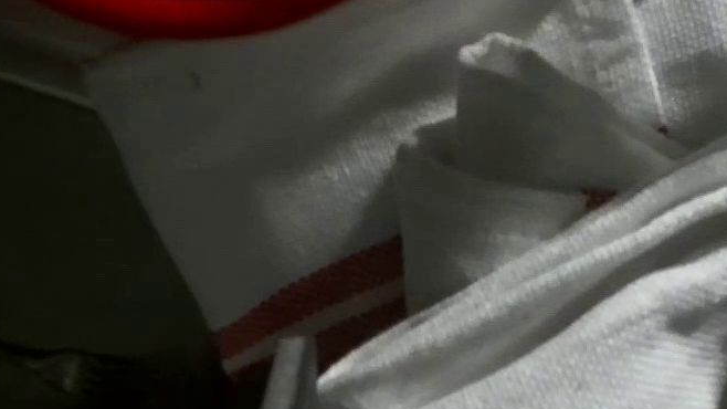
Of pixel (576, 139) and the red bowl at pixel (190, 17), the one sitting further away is pixel (576, 139).
